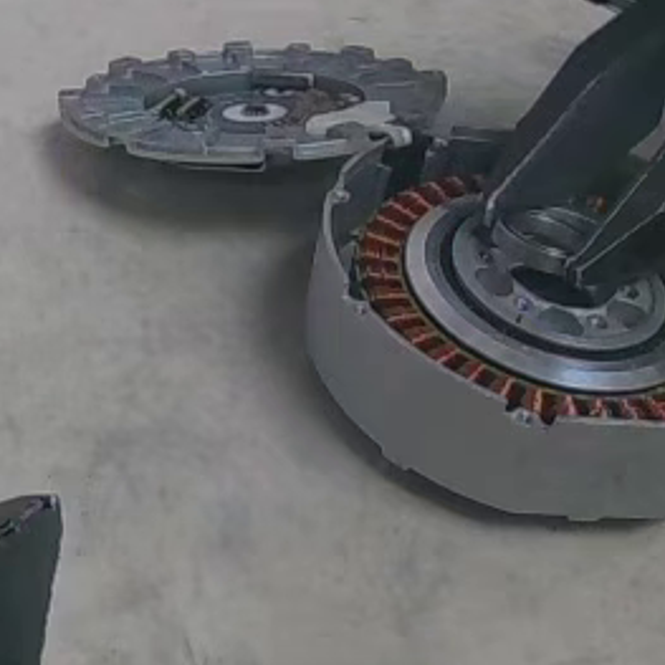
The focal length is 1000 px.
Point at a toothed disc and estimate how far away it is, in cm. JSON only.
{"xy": [241, 94], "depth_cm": 21.9}
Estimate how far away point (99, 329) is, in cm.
17.9
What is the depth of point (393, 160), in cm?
18.8
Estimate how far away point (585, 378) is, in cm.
15.9
